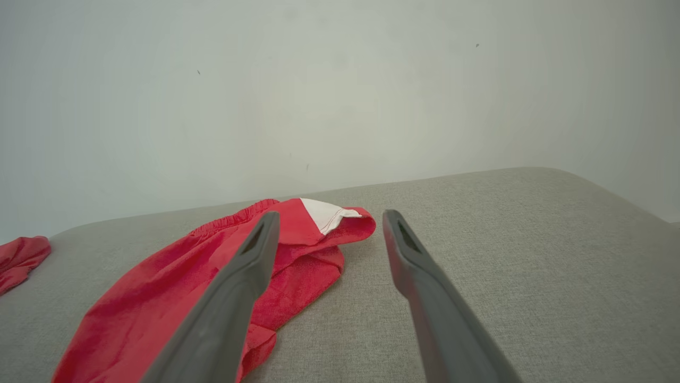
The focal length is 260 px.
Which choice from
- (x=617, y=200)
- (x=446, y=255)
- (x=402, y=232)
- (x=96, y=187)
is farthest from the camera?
(x=96, y=187)

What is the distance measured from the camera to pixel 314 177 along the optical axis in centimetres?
62.7

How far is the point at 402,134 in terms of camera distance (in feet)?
1.86

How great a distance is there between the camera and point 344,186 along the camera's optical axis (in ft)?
2.07

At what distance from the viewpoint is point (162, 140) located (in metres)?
0.61

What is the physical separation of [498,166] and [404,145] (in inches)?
8.52

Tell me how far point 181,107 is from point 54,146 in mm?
399

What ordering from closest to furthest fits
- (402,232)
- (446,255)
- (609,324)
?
(402,232), (609,324), (446,255)

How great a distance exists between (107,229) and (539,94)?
878 mm

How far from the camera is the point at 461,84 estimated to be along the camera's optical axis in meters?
0.52

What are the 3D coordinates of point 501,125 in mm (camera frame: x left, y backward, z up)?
(-342, -542, 137)

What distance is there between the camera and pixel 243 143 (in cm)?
60.3

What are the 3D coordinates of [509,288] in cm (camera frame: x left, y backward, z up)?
(-14.7, -22.1, -8.4)

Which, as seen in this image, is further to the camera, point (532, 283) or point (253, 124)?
point (253, 124)

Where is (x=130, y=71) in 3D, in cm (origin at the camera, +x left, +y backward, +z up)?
(45.5, -55.6, 26.2)

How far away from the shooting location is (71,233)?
1.654 ft

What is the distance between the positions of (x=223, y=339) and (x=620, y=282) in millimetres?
308

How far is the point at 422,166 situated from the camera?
1.950 feet

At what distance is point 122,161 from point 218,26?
0.42 meters

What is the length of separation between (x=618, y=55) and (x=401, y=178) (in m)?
0.48

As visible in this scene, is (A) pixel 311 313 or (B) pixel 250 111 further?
(B) pixel 250 111

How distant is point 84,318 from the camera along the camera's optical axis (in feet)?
0.70

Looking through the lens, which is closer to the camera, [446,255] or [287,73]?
[446,255]
